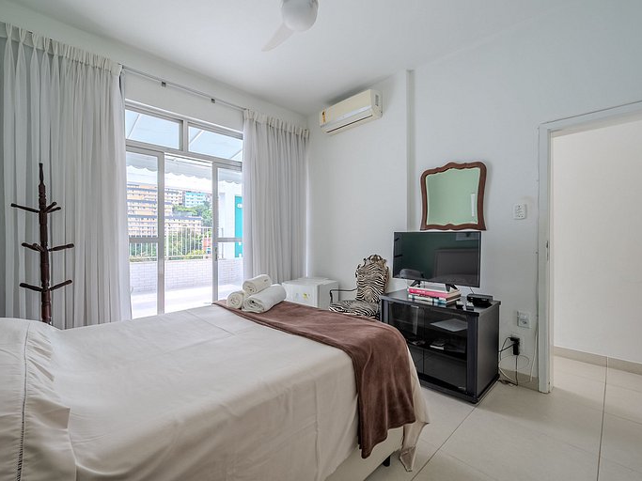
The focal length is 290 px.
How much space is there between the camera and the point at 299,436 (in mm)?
1073

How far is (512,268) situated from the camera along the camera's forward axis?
8.60ft

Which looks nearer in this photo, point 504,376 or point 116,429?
point 116,429

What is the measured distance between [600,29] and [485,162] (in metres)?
1.11

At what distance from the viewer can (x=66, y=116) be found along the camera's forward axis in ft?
7.73

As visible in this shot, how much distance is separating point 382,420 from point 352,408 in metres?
0.20

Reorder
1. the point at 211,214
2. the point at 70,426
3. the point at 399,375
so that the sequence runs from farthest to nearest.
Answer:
the point at 211,214, the point at 399,375, the point at 70,426

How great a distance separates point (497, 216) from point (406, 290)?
1.06 meters

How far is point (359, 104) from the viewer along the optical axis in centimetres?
345

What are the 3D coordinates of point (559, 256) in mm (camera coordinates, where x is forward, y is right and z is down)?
(3206, 2481, 162)

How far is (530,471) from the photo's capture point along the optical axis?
1.63m

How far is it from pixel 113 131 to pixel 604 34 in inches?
157

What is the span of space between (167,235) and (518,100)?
3.58 metres

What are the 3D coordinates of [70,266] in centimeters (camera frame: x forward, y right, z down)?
(236, -209, 22)

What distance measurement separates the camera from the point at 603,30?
2.25 m

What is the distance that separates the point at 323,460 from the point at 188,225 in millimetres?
2837

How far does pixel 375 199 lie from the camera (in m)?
3.55

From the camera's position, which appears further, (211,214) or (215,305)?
(211,214)

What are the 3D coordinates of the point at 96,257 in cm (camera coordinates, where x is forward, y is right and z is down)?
(247, -196, 15)

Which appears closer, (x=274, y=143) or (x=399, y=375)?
(x=399, y=375)

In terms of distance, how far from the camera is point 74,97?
2392 mm

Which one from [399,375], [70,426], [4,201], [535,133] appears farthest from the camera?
[535,133]

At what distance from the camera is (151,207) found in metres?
3.00
